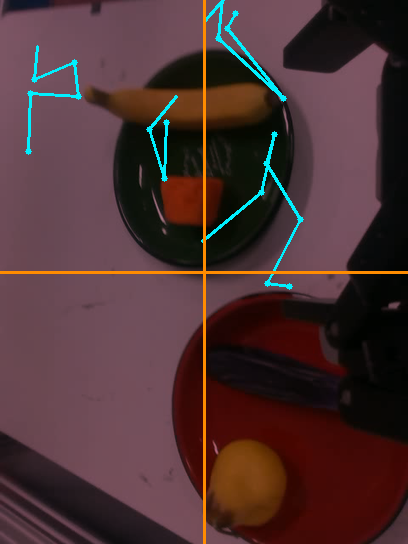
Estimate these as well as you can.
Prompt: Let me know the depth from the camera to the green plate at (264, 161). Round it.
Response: roughly 20 in

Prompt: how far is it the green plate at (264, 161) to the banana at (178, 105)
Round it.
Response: roughly 4 in

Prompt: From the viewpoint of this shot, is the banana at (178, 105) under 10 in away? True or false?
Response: false

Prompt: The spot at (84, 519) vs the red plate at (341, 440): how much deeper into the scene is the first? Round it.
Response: roughly 9 in

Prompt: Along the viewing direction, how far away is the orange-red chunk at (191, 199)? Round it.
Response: roughly 19 in

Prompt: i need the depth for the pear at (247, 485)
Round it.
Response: roughly 18 in

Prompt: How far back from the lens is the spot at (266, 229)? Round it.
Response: roughly 20 in

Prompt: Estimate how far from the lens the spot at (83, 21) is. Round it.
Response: roughly 25 in

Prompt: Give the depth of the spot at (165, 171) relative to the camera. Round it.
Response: roughly 22 in

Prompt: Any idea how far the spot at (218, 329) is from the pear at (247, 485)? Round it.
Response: roughly 6 in

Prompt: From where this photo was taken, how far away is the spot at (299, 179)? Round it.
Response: roughly 19 in

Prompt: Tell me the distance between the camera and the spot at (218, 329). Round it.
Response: roughly 20 in

